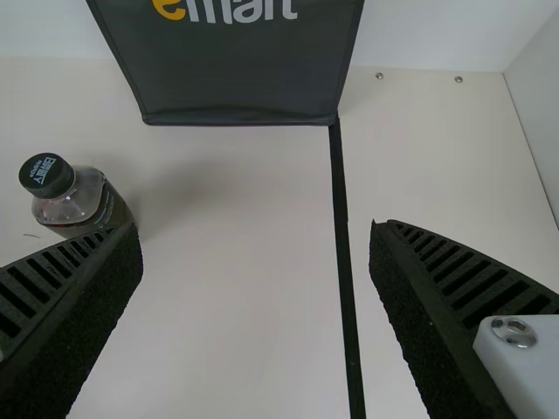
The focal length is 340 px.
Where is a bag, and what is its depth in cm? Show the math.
Position in the image: (203, 61)
Opposite edges: (118, 62), (348, 62)
Span in pixels = 348 - 118 = 230 px
True span ~ 28.9 cm
Depth = focal length * true span / span in pixels = 340 * 28.9 / 230 = 42.7 cm
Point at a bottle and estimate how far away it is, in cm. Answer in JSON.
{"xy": [76, 202], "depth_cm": 32.6}
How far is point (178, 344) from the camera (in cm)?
39.5
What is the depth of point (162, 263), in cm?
43.5
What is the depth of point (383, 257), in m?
0.10
